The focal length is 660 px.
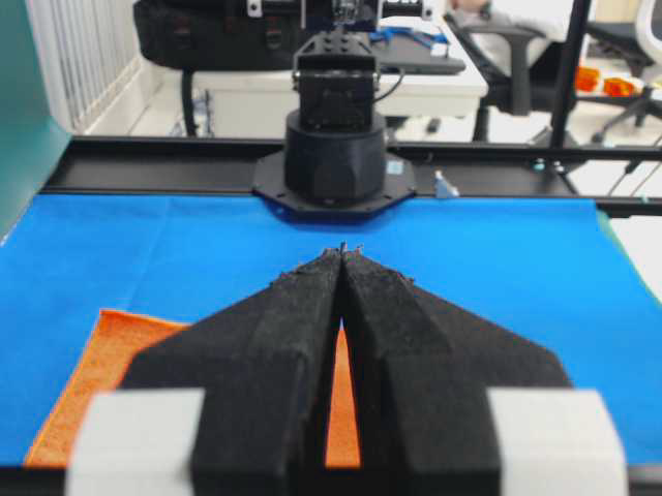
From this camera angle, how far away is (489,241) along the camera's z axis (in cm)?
73.2

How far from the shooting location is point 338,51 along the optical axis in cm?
72.0

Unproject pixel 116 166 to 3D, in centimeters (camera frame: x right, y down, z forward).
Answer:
(-27.5, -10.5, 89.3)

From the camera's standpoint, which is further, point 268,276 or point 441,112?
point 441,112

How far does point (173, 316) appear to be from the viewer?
0.609 metres

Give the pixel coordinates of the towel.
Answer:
(88, 383)

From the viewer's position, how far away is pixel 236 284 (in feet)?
2.146

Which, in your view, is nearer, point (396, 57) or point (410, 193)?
point (410, 193)

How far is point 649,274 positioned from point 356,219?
1.041 feet

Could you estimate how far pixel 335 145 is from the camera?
73.8cm

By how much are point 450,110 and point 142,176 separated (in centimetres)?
74.0

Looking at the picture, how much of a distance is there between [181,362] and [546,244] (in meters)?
0.700

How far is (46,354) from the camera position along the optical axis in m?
0.562

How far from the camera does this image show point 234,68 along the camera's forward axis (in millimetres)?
1383

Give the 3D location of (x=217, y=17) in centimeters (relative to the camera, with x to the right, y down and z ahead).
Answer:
(-20.4, -45.7, 132.1)

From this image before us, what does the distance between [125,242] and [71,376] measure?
8.60 inches

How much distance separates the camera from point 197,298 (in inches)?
24.96

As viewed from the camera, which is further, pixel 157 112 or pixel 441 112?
pixel 157 112
